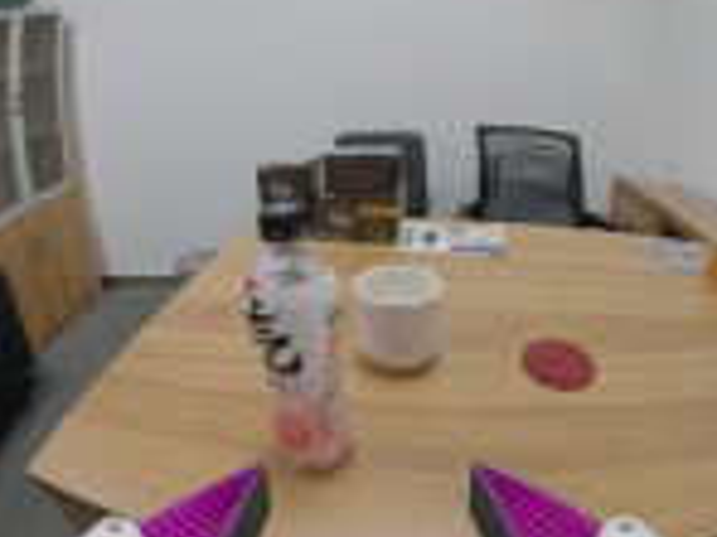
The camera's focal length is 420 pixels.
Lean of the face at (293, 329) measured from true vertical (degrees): 4°
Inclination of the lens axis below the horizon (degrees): 24°
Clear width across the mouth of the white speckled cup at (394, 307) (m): 0.083 m
